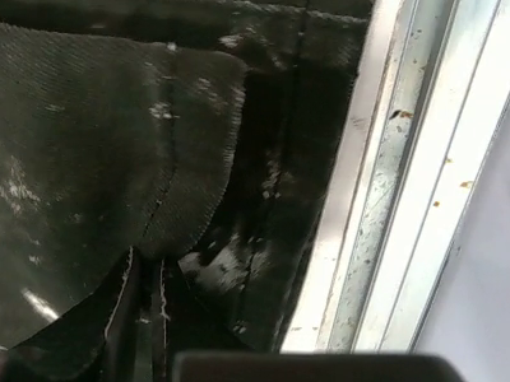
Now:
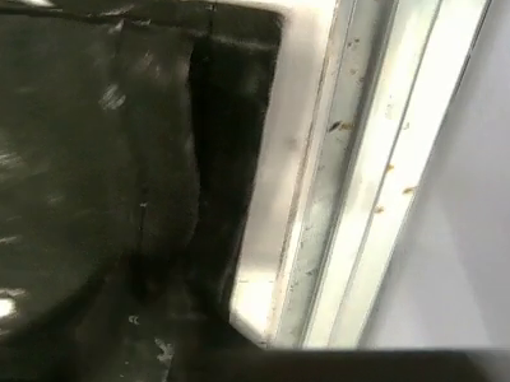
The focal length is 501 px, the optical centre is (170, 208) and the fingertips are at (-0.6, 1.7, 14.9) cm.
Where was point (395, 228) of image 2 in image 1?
[453, 223]
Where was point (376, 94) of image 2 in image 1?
[437, 83]
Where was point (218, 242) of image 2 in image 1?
[297, 217]
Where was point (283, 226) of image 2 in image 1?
[347, 208]
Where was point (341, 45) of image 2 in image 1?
[404, 33]
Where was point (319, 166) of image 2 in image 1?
[380, 152]
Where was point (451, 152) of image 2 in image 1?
out of view
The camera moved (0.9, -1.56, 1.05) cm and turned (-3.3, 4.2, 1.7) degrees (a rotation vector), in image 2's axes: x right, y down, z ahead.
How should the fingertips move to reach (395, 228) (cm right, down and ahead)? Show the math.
Same point in image 1: (453, 223)
Lens distortion: small
Corrected for the turn = (453, 223) rotated by (3.3, -4.2, -1.7) degrees = (406, 187)
Shift in y = 187 - 228 = -41 px
Pixels from centre = 187 - 208 = -21 px
Depth = (focal length * move down - pixels from centre * move ahead) / shift = (501 * (-1.56) - (-21) * 1.05) / (-41) = (-781.56 - (-22.05)) / (-41) = -759.51 / (-41) = 18.5 cm
Right of the camera = (x - centre x) * depth / focal length = (395 - 170) * 18.5 / 501 = 8.3 cm
Down from the camera = (y - centre y) * depth / focal length = (228 - 208) * 18.5 / 501 = 0.7 cm
From the fingertips = (right, down, depth) - fingertips = (8.3, 0.7, 18.5) - (-0.6, 1.7, 14.9) = (8.9, -1.0, 3.6) cm
If I closed now, would that point be between the fingertips? no
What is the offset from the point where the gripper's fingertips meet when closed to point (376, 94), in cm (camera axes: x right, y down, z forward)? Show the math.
Same point in image 1: (437, 83)
Lens distortion: small
Corrected for the turn = (437, 83) rotated by (3.3, -4.2, -1.7) degrees = (391, 50)
Shift in y = 50 - 94 = -44 px
Pixels from centre = 50 - 208 = -158 px
Depth = (focal length * move down - pixels from centre * move ahead) / shift = (501 * (-1.56) - (-158) * 1.05) / (-44) = (-781.56 - (-165.9)) / (-44) = -615.66 / (-44) = 14.0 cm
Right of the camera = (x - centre x) * depth / focal length = (376 - 170) * 14.0 / 501 = 5.8 cm
Down from the camera = (y - centre y) * depth / focal length = (94 - 208) * 14.0 / 501 = -3.2 cm
From the fingertips = (right, down, depth) - fingertips = (5.8, -3.2, 14.0) - (-0.6, 1.7, 14.9) = (6.4, -4.9, -0.9) cm
If I closed now, would that point be between the fingertips? no
